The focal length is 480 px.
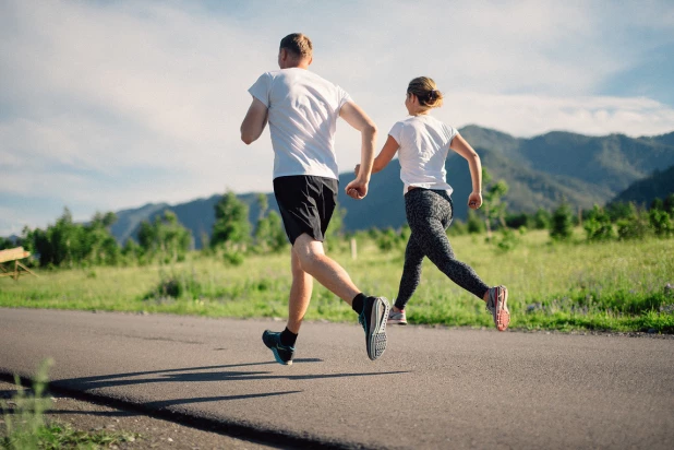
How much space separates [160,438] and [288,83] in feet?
7.66

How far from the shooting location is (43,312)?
945cm

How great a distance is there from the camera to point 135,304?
10828 millimetres

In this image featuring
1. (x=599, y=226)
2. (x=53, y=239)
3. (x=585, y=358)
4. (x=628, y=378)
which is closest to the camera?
(x=628, y=378)

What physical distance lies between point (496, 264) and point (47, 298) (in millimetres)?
13332

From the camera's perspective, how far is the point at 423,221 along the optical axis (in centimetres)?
409

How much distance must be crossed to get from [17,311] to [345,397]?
31.5 ft

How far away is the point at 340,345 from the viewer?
4746mm

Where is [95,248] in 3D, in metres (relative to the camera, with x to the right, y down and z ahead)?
(-21.82, 2.12, 43.34)

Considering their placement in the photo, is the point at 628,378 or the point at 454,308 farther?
the point at 454,308

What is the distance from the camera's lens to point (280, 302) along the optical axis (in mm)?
9609

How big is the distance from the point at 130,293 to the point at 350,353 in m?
11.2

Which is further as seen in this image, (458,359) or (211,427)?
(458,359)

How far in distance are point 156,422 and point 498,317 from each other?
234 cm

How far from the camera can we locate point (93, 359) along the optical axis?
444 centimetres

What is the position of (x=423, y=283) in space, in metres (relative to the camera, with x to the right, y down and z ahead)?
(1.83, 1.23, 10.12)

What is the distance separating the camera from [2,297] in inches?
560

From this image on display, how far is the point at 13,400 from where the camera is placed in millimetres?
3207

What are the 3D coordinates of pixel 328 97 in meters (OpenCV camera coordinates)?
(-0.06, -0.92, 3.47)

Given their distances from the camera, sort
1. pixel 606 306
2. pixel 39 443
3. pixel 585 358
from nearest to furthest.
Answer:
pixel 39 443 < pixel 585 358 < pixel 606 306

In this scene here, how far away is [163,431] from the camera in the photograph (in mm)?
2564

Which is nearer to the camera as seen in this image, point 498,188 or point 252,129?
point 252,129

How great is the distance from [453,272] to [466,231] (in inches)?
1849
